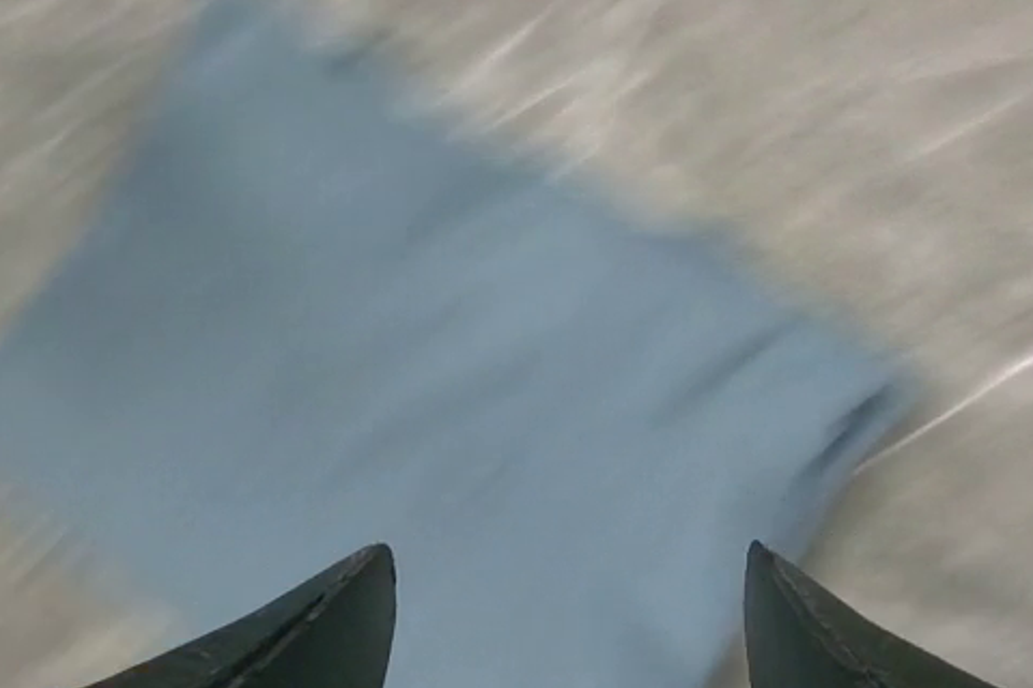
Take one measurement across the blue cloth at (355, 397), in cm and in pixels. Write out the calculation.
Actual size: about 30.0 cm
Opposite edges: (89, 225), (730, 640)
Size in pixels = sqrt((730 - 89)^2 + (640 - 225)^2) = 764 px
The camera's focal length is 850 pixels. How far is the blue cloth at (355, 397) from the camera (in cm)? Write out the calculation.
Depth = focal length * actual size / size in pixels = 850 * 30.0 / 764 = 33.4 cm
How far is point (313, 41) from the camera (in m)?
0.32
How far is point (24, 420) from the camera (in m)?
0.35
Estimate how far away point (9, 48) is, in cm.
34.6
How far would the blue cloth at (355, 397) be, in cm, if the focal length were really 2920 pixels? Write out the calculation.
Depth = focal length * actual size / size in pixels = 2920 * 30.0 / 764 = 114.7 cm
